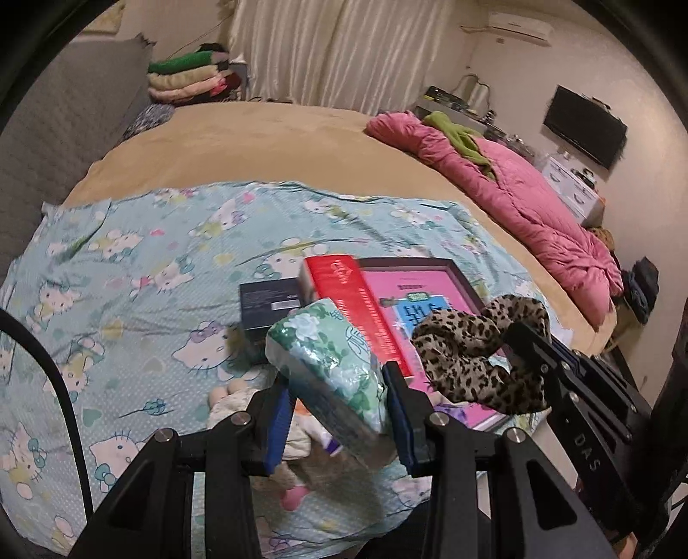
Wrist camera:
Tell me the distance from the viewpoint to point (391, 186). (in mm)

Somewhere near 723mm.

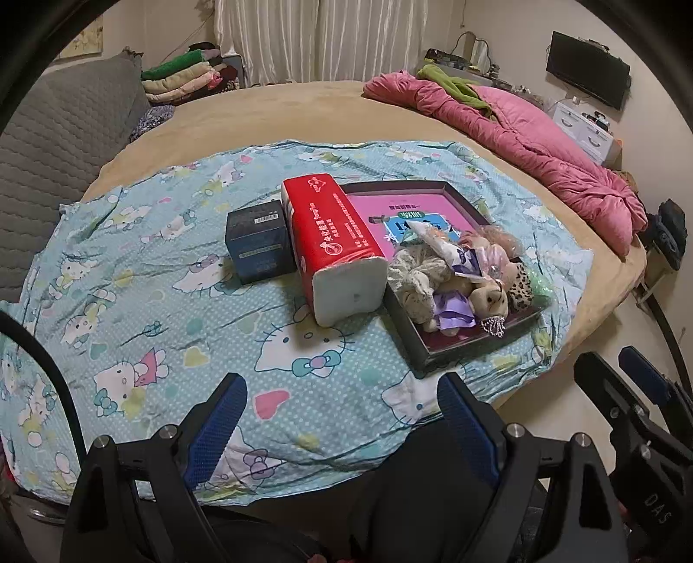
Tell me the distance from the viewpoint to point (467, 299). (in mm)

Somewhere near 263mm.

